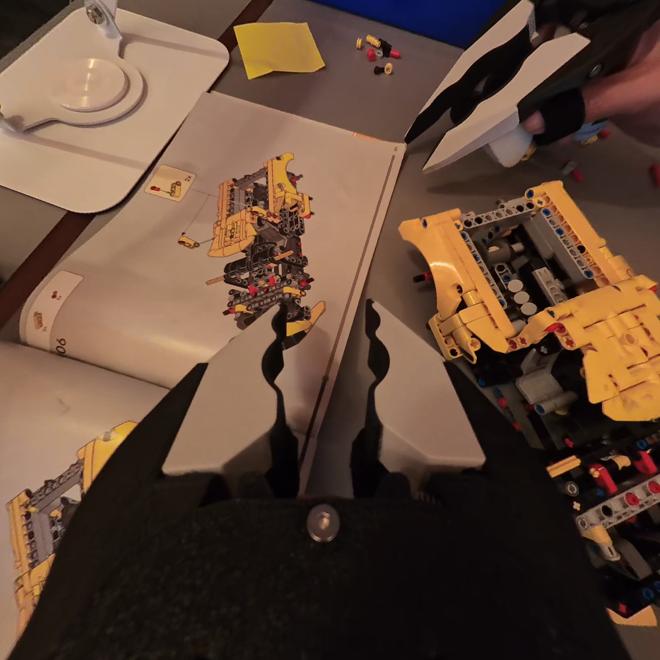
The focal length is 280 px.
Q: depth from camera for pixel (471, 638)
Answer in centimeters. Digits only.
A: 3.8
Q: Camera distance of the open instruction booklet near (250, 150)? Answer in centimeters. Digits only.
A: 23.9
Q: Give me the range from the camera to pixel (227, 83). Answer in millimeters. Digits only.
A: 264
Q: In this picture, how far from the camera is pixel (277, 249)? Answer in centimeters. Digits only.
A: 20.9
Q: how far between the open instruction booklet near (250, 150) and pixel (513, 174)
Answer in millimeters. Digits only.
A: 236
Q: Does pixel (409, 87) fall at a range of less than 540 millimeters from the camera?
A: yes
